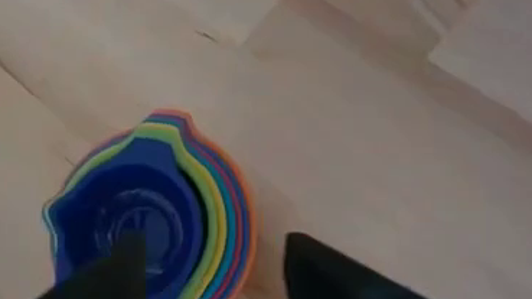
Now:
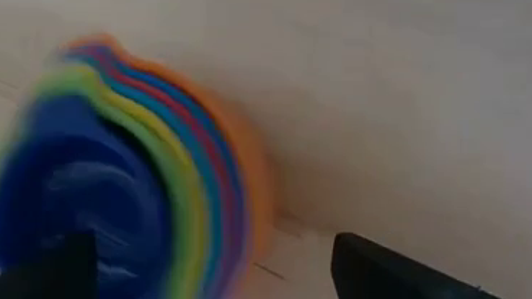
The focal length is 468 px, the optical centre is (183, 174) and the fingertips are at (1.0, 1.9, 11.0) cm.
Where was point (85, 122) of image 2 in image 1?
[168, 163]
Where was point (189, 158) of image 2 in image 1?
[225, 213]
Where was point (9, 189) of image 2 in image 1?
[89, 190]
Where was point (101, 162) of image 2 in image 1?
[162, 195]
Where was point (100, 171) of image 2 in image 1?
[158, 200]
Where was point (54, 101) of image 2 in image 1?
[147, 142]
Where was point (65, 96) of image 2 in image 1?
[156, 141]
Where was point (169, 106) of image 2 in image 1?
[221, 175]
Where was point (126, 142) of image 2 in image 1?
[191, 187]
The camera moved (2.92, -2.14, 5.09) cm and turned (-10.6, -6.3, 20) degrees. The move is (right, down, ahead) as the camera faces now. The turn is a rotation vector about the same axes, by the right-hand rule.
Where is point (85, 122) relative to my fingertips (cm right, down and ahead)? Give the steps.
Match in image 1: (168, 163)
Lens distortion: small
Corrected for the turn = (168, 163) rotated by (10.6, 6.3, -20) degrees = (201, 74)
Parallax in x = 201 - 85 = 116 px
Pixels from centre = 201 - 183 = 18 px
Depth = (focal length * move right - pixels from centre * move ahead) / parallax = (468 * 2.92 - 18 * 5.09) / 116 = (1366.56 - 91.62) / 116 = 1274.94 / 116 = 11.0 cm
Right of the camera = (x - centre x) * depth / focal length = (85 - 183) * 11.0 / 468 = -2.3 cm
Down from the camera = (y - centre y) * depth / focal length = (122 - 174) * 11.0 / 468 = -1.2 cm
From the fingertips = (right, down, depth) - fingertips = (-2.3, -1.2, 11.0) - (1.0, 1.9, 11.0) = (-3.3, -3.1, 0.0) cm
Between the fingers? no
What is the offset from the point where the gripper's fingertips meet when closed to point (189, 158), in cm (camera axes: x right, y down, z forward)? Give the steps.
Match in image 1: (225, 213)
Lens distortion: small
Corrected for the turn = (225, 213) rotated by (10.6, 6.3, -20) degrees = (273, 102)
Parallax in x = 273 - 189 = 84 px
Pixels from centre = 273 - 183 = 90 px
Depth = (focal length * move right - pixels from centre * move ahead) / parallax = (468 * 2.92 - 90 * 5.09) / 84 = (1366.56 - 458.1) / 84 = 908.46 / 84 = 10.8 cm
Right of the camera = (x - centre x) * depth / focal length = (189 - 183) * 10.8 / 468 = 0.1 cm
Down from the camera = (y - centre y) * depth / focal length = (158 - 174) * 10.8 / 468 = -0.4 cm
From the fingertips = (right, down, depth) - fingertips = (0.1, -0.4, 10.8) - (1.0, 1.9, 11.0) = (-0.9, -2.3, -0.2) cm
Between the fingers? no
